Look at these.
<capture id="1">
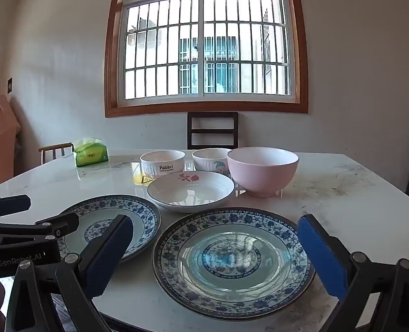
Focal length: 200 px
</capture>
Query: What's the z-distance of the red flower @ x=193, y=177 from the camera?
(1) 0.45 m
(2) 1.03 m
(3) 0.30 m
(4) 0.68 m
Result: (1) 0.45 m
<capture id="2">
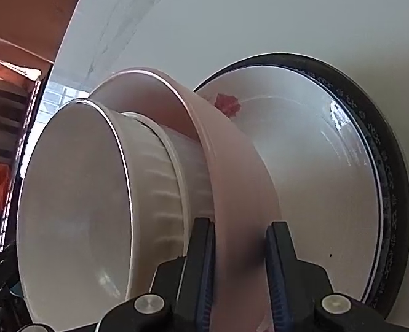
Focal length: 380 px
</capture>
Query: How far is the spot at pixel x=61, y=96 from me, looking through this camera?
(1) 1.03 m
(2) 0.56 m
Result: (2) 0.56 m
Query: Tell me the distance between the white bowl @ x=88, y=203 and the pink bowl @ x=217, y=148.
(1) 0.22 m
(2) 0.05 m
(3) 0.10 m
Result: (3) 0.10 m
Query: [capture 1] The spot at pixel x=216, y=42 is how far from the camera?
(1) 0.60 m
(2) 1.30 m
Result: (2) 1.30 m
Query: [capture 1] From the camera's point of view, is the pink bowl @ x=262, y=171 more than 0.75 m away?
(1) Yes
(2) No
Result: (2) No
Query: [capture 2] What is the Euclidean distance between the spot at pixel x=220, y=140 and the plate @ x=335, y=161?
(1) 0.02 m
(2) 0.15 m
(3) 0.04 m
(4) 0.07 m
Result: (4) 0.07 m
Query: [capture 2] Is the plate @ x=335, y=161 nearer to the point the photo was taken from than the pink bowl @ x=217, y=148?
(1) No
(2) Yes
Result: (1) No
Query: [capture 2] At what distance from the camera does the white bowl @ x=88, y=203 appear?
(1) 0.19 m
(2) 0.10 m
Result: (1) 0.19 m
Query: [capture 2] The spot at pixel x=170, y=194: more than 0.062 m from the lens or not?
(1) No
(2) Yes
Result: (2) Yes
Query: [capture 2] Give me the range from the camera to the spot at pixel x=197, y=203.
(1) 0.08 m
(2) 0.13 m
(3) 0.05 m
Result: (2) 0.13 m
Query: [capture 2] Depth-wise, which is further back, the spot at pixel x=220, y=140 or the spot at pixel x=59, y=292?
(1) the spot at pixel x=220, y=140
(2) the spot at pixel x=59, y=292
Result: (2) the spot at pixel x=59, y=292
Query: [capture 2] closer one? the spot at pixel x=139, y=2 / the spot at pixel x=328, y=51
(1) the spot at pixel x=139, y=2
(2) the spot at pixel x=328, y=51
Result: (2) the spot at pixel x=328, y=51
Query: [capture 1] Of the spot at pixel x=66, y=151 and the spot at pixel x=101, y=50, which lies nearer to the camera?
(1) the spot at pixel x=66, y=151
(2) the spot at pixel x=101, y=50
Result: (2) the spot at pixel x=101, y=50
